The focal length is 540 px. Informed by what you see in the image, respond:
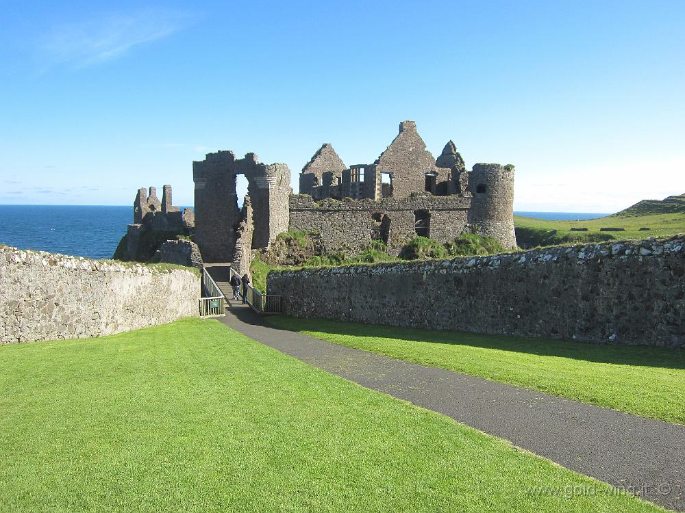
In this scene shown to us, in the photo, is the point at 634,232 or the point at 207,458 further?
the point at 634,232

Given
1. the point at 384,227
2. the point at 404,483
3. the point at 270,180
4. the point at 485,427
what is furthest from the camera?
the point at 384,227

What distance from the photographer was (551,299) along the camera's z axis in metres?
13.4

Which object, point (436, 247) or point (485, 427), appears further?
point (436, 247)

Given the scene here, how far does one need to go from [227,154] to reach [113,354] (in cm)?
2478

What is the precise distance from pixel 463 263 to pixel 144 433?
1139 centimetres

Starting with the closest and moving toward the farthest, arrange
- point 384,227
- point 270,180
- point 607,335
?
point 607,335 → point 270,180 → point 384,227

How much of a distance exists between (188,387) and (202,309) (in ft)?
49.4

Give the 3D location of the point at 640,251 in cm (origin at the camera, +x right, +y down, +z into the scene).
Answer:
(652, -11, 1176)

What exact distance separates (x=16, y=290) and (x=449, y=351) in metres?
10.3

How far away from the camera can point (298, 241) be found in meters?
35.3

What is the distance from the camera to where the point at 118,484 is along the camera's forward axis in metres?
5.38

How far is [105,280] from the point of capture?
1544cm

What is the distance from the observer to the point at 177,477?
5520mm

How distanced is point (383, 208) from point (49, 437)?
3320 cm

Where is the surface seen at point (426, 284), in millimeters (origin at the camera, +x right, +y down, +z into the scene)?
(2708, 918, 17312)

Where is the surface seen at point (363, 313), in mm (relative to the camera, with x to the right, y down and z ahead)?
(793, 2171, 20359)

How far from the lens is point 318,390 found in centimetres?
887

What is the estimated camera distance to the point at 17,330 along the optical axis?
42.0 feet

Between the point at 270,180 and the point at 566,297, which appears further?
the point at 270,180

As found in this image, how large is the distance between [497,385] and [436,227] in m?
31.0

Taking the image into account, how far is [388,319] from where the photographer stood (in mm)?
18969

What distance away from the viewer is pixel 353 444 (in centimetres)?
634
